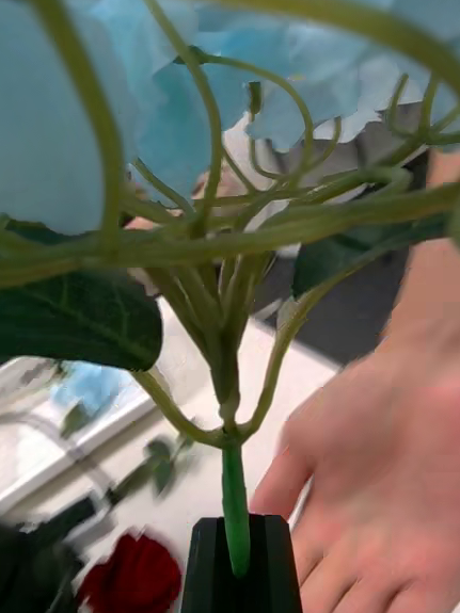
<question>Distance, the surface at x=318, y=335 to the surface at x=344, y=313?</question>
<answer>16.9 cm</answer>
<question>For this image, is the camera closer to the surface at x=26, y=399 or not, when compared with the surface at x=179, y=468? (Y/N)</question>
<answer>N</answer>
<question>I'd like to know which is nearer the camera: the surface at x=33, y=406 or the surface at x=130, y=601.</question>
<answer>the surface at x=130, y=601</answer>
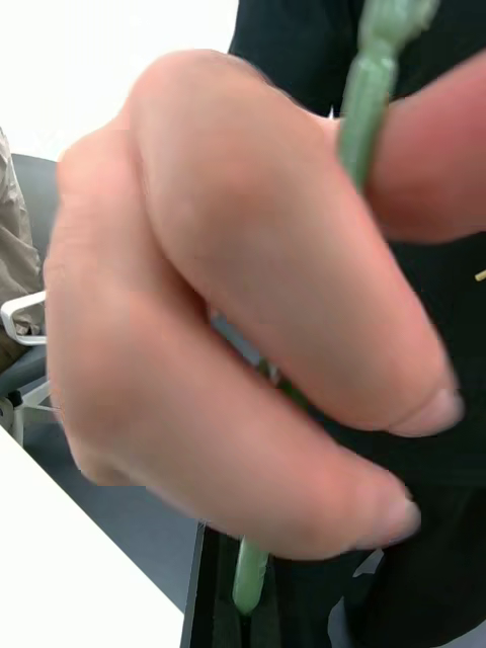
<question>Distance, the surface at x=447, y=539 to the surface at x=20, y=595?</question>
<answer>49.4 cm</answer>
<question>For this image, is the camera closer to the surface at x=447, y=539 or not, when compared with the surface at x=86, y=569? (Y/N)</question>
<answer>N</answer>
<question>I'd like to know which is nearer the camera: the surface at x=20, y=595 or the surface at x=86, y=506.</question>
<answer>the surface at x=20, y=595</answer>
